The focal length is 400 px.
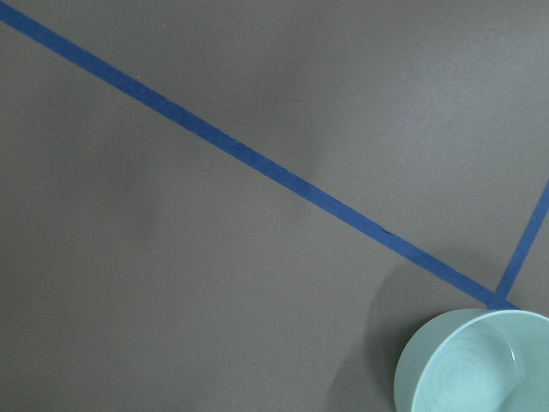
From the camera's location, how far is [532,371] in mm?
258

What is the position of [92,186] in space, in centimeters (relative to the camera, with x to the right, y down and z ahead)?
(-10.7, -1.2, 23.4)

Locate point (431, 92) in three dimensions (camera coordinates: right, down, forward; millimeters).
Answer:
(103, -76, 262)

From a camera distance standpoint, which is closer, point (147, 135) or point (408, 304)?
point (147, 135)

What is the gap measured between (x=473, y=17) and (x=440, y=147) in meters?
0.091

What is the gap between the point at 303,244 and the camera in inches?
9.87

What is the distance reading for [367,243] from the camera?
0.257 meters

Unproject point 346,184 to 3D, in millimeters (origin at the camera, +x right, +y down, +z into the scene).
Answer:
(46, -15, 254)

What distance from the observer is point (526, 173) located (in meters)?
0.271

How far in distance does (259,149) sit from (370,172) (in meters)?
0.073

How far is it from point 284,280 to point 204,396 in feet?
0.282

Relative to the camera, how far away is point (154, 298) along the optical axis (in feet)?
0.785

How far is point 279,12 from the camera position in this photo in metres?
0.248

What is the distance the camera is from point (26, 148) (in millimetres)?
229

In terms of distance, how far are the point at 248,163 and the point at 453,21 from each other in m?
0.166

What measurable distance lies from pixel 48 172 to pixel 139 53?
8.7 cm

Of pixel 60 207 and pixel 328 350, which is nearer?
pixel 60 207

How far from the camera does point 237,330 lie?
0.246m

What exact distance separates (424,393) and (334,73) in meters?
0.214

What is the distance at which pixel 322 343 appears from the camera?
0.830ft

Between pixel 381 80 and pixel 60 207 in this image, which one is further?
pixel 381 80
